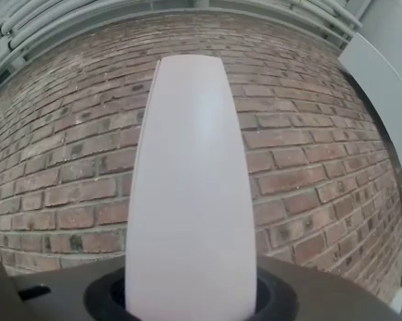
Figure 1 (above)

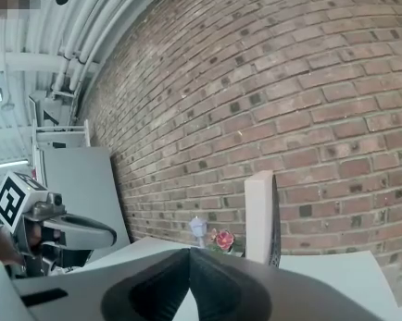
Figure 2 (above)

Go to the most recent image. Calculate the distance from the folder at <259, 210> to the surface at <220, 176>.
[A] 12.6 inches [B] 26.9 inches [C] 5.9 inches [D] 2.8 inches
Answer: [A] 12.6 inches
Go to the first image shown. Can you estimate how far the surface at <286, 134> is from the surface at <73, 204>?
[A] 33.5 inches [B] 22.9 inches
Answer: [B] 22.9 inches
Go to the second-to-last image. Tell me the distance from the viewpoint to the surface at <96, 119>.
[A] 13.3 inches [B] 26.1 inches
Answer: [A] 13.3 inches
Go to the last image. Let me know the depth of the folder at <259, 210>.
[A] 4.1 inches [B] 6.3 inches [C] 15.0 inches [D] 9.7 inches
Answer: [D] 9.7 inches
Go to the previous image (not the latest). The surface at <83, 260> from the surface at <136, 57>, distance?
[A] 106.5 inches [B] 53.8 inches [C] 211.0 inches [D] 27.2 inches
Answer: [D] 27.2 inches
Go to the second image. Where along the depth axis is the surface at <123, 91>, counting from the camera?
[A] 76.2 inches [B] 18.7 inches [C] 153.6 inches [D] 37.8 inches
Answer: [D] 37.8 inches
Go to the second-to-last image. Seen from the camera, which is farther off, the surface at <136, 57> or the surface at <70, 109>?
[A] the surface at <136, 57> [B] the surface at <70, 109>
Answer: [A] the surface at <136, 57>
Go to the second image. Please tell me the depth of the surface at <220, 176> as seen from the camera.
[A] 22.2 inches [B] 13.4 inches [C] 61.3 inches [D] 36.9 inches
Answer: [A] 22.2 inches
